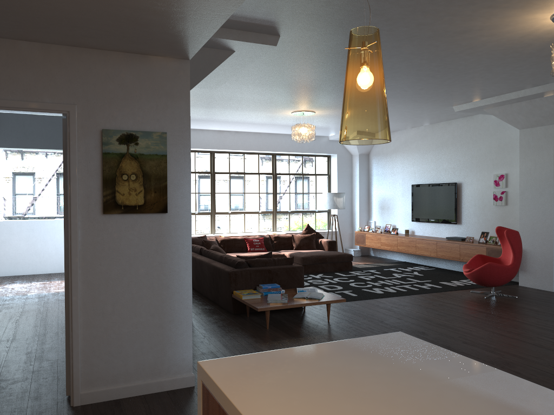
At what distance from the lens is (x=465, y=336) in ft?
16.3

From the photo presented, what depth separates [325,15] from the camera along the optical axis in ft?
13.4

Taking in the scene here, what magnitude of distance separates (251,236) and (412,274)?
11.1 ft

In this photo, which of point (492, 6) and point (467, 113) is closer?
point (492, 6)

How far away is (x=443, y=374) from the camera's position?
1567 mm

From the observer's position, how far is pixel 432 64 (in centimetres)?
555

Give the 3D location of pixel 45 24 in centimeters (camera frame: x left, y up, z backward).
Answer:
(140, 111, -289)

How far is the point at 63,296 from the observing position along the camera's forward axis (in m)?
7.12

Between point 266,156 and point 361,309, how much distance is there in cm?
622

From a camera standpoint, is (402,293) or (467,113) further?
(467,113)

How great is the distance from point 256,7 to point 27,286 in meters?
6.42

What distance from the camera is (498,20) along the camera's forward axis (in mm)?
4193

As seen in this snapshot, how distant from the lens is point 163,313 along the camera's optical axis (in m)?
3.60

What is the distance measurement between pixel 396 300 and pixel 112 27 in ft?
17.3

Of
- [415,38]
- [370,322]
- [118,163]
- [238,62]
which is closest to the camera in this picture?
[118,163]

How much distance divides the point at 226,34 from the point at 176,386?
3.04 meters

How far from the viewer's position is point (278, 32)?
446 cm

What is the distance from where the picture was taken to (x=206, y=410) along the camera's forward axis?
161 cm

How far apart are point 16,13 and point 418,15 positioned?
10.0 ft

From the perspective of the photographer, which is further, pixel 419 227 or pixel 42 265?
pixel 419 227

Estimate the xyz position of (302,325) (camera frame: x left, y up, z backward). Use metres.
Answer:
(-0.29, -1.34, -5.44)

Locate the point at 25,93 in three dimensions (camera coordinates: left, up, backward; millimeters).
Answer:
(1677, 763, -3201)

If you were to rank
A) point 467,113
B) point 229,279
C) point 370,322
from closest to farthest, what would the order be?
point 370,322 < point 229,279 < point 467,113
